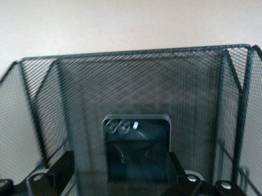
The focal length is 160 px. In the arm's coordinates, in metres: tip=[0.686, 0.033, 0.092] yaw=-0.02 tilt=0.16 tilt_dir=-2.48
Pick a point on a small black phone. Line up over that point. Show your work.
Small black phone: at (136, 143)
Going straight down, the gripper lands at: (129, 130)
Error right in the image ≈ 0.009 m
Error up in the image ≈ -0.020 m
Image right, in the arm's axes = (cos(yaw), sin(yaw)) = (cos(-0.02), sin(-0.02)) = (1.000, -0.020)
Image up, in the arm's axes = (-sin(yaw), cos(yaw)) = (0.020, 1.000)
Move = error right · image right + error up · image up = 0.009 · (1.000, -0.020) + (-0.020) · (0.020, 1.000) = (0.009, -0.020) m
Target = tip + move = (0.686, 0.033) + (0.009, -0.020) = (0.695, 0.013) m
Length of the move = √(0.009² + (-0.020)²) = 0.022 m
Lined up to begin with (within 0.02 m)? 0.022 ≥ 0.02, so no
